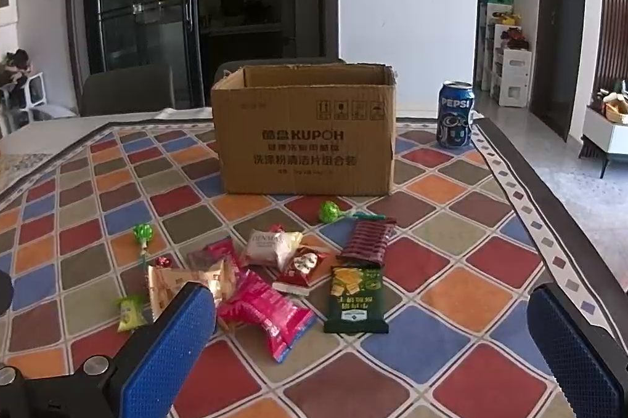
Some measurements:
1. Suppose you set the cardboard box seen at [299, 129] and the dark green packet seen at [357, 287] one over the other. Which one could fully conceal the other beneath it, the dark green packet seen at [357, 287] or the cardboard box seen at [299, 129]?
The cardboard box
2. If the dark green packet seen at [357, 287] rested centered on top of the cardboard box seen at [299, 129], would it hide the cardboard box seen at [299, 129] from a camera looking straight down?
No
